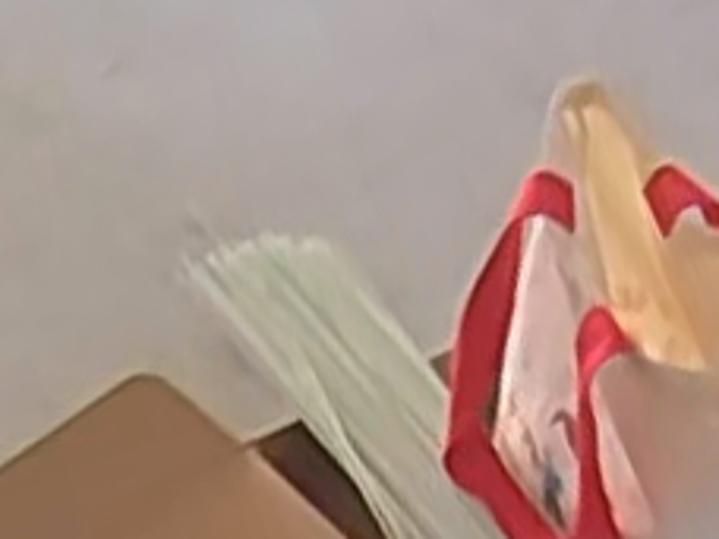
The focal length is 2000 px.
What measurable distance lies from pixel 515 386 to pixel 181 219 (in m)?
0.377

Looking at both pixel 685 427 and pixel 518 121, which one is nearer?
pixel 685 427

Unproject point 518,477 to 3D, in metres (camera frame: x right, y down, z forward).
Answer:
(0.087, 0.114, 1.100)

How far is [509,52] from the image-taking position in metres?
1.615

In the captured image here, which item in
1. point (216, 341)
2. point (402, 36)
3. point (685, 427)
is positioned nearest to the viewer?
point (685, 427)

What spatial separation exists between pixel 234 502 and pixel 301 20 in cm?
55.7

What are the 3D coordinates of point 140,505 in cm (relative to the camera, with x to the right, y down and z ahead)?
(-12.0, 12.9, 108.8)

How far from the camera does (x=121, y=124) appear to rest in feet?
4.765

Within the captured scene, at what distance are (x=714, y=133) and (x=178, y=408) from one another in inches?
26.49

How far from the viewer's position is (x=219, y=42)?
1.556 m

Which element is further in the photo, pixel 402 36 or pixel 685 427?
pixel 402 36

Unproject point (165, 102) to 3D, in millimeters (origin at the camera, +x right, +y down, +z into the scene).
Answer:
(-144, -124, 1478)

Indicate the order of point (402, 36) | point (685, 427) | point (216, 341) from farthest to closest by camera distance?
point (402, 36), point (216, 341), point (685, 427)

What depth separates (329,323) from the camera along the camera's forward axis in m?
1.209

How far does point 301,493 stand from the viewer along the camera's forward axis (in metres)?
1.128

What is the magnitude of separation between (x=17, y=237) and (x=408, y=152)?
0.333m

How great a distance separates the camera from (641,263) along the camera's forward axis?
3.624 ft

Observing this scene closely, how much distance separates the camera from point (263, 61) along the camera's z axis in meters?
1.512

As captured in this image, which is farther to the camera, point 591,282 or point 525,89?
point 525,89

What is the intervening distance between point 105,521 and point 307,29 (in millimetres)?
582

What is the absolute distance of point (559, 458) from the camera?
3.534 feet

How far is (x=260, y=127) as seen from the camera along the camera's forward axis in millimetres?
1461

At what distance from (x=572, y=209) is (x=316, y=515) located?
235 millimetres
